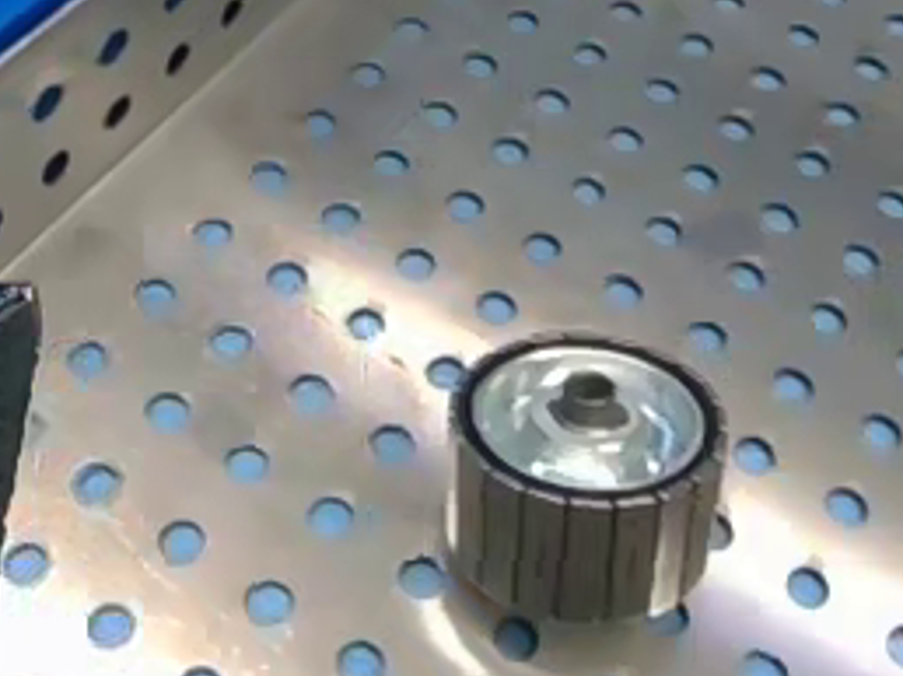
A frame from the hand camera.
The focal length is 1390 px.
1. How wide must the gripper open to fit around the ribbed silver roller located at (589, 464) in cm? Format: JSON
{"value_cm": 3.5}
